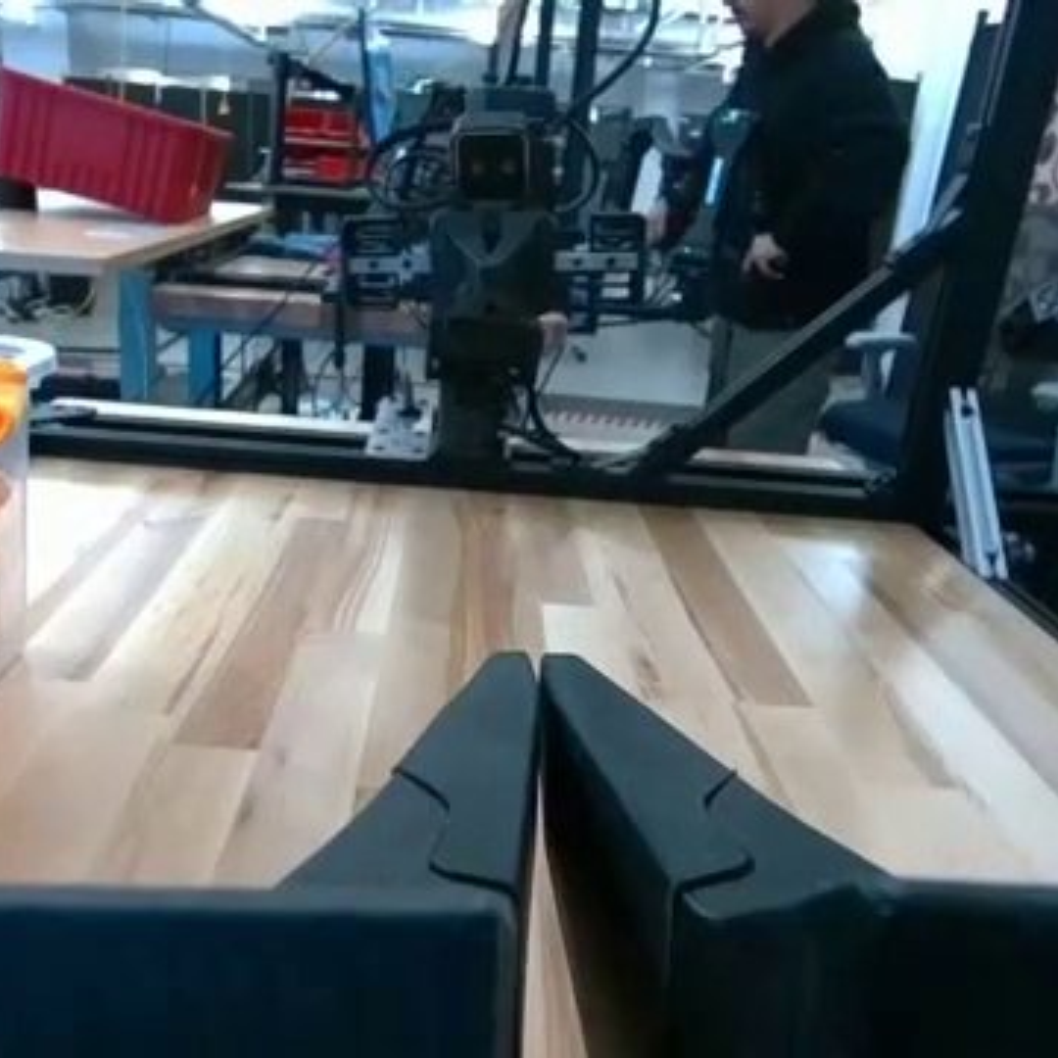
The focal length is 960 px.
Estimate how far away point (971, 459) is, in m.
0.71
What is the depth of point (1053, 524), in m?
0.76
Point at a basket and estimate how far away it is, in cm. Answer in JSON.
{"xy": [86, 145], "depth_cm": 190.2}
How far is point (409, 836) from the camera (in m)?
0.06
